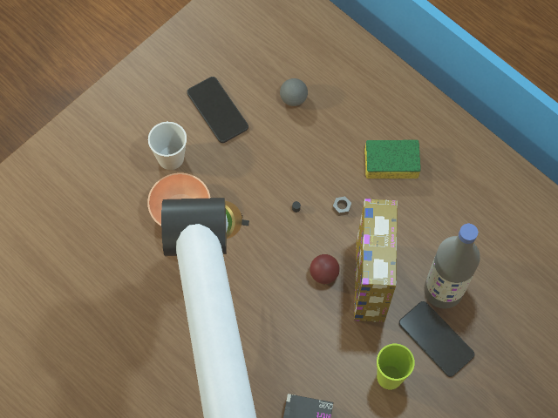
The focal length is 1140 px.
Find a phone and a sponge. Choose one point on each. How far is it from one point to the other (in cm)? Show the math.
Phone: pixel (436, 339), depth ≈ 213.6 cm
Sponge: pixel (392, 159), depth ≈ 224.7 cm
Gap in the image plane ≈ 34.8 cm
Depth gap = 224.7 − 213.6 = 11.1 cm
Straight-line distance = √(gap in the image plane² + depth gap²) = √(34.8² + 11.1²) = 36.5 cm
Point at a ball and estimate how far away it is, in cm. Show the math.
Position in the image: (324, 269)
Edge pixels: (314, 258), (334, 279)
Apparent size = √((334 − 314)² + (279 − 258)²) = 29 px
True size ≈ 5.4 cm
Distance = focal length × true size ÷ apparent size = 1140 × 5.4 ÷ 29 = 212.3 cm
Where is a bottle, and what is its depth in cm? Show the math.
Position in the image: (452, 268)
Edge pixels: (435, 255), (472, 274)
Apparent size = √((472 − 435)² + (274 − 255)²) = 42 px
True size ≈ 7.2 cm
Distance = focal length × true size ÷ apparent size = 1140 × 7.2 ÷ 42 = 195.4 cm
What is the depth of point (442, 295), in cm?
210.4
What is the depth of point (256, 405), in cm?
209.4
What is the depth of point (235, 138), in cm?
230.3
